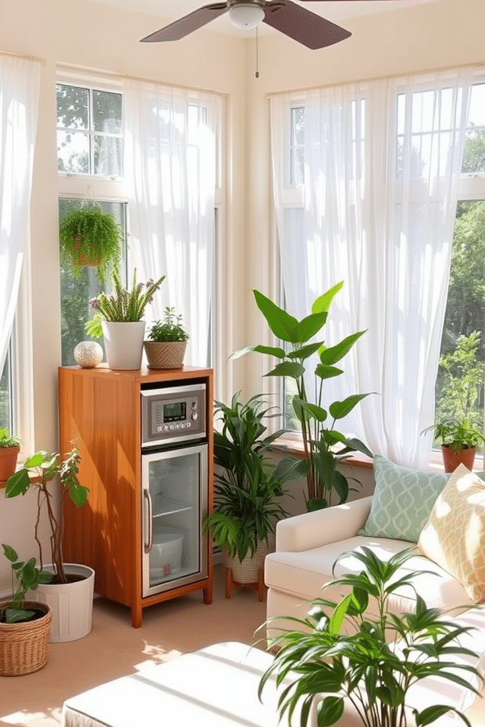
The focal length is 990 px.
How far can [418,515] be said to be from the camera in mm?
4275

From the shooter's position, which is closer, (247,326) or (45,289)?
(45,289)

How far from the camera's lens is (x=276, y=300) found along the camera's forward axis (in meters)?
5.68

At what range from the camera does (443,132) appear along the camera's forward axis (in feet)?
15.4

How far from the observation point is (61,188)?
492 centimetres

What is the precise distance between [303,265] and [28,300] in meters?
1.51

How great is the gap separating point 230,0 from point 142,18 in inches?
103

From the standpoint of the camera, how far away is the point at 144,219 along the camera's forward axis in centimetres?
514

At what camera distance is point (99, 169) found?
5.09 meters

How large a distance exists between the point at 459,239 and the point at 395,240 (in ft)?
1.02

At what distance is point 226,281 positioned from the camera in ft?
18.6

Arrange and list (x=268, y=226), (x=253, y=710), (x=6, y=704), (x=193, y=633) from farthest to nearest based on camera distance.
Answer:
(x=268, y=226) > (x=193, y=633) > (x=6, y=704) > (x=253, y=710)

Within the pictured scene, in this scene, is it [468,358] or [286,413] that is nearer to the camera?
[468,358]

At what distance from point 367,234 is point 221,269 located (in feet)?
3.36

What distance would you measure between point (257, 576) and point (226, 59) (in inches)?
111

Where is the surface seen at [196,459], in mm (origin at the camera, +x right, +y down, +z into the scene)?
(-224, 474, 4859)

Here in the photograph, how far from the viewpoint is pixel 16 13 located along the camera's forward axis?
4.61 m

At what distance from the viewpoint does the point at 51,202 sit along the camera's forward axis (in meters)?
4.82

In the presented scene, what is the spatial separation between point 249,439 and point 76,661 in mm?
1403

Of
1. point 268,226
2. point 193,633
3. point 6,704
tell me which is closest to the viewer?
point 6,704

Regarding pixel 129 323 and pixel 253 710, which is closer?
pixel 253 710

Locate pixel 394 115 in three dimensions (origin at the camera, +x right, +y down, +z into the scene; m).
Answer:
(0.76, -1.23, 4.90)

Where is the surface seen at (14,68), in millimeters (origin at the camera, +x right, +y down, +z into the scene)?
(-1041, -1346, 4574)
